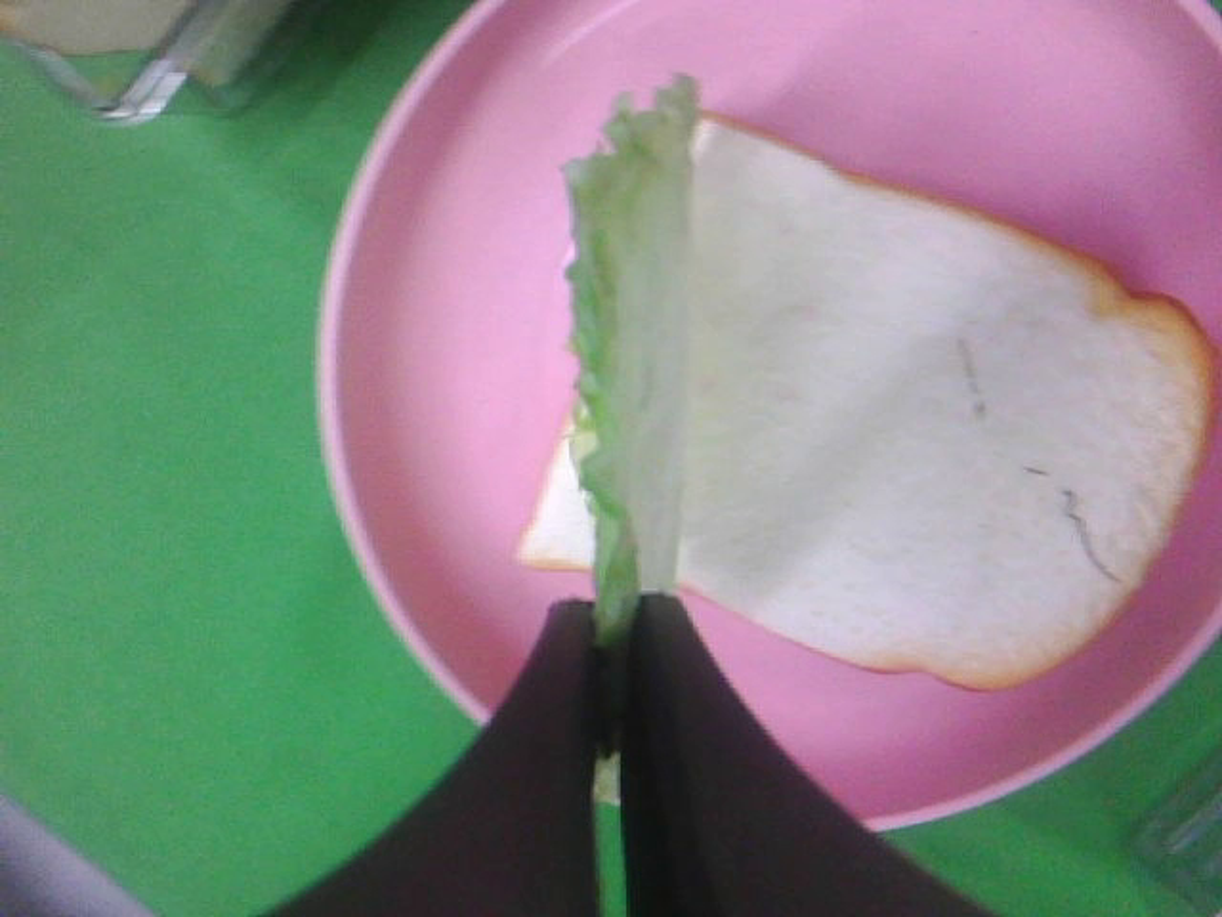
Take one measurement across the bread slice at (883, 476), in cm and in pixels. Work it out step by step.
Real span ≈ 10.1 cm
Endpoints: (821, 649), (978, 214)
Span in the image = √((978 - 821)² + (649 - 214)²) = 462 px
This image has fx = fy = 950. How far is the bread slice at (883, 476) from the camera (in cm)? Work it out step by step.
Depth = focal length · real span / span in the image = 950 · 10.1 / 462 = 20.8 cm
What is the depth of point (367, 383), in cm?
22.5
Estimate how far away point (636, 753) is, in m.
0.10
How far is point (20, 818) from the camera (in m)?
0.28
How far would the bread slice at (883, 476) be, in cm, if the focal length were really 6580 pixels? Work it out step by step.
Depth = focal length · real span / span in the image = 6580 · 10.1 / 462 = 143.8 cm
